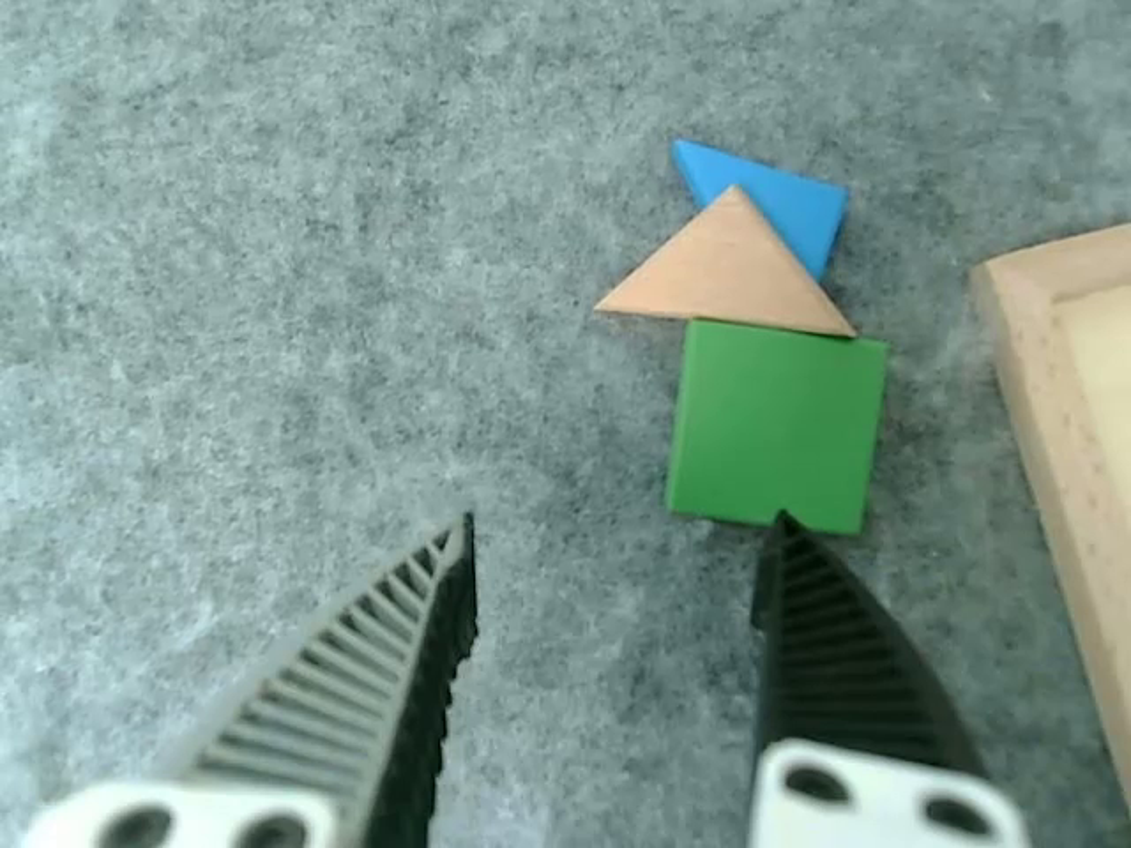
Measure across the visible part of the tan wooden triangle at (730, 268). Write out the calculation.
True span ≈ 2.2 cm
Opposite edges: (725, 321), (739, 187)
Apparent span = √((739 − 725)² + (321 − 187)²) = 135 px
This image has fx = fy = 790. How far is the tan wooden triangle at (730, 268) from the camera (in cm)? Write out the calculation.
Distance = focal length × true span ÷ apparent span = 790 × 2.2 ÷ 135 = 12.9 cm
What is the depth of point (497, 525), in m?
0.14
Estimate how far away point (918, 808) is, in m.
0.07
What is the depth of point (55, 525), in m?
0.15
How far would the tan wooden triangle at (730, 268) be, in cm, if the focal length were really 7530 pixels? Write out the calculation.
Distance = focal length × true span ÷ apparent span = 7530 × 2.2 ÷ 135 = 122.7 cm
